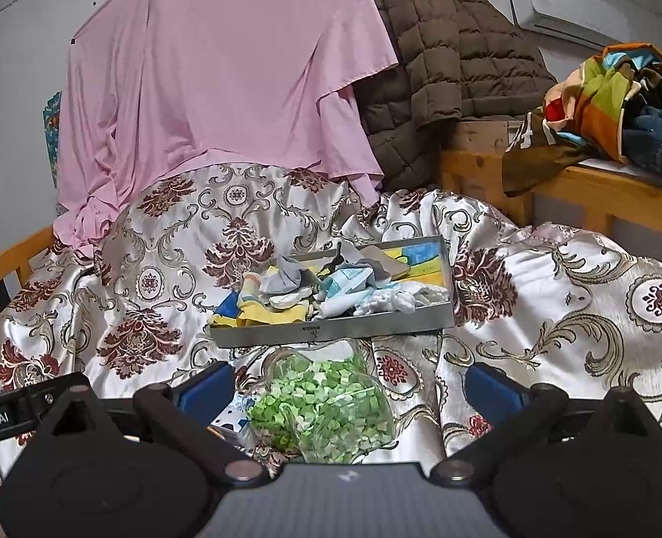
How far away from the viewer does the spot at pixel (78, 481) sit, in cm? 4.2
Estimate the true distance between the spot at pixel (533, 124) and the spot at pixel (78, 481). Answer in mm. 637
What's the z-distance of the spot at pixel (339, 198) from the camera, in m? 0.824
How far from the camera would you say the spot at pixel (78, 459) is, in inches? 1.9
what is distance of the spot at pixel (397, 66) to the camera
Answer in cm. 79.9
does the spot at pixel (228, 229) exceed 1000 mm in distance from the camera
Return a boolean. False
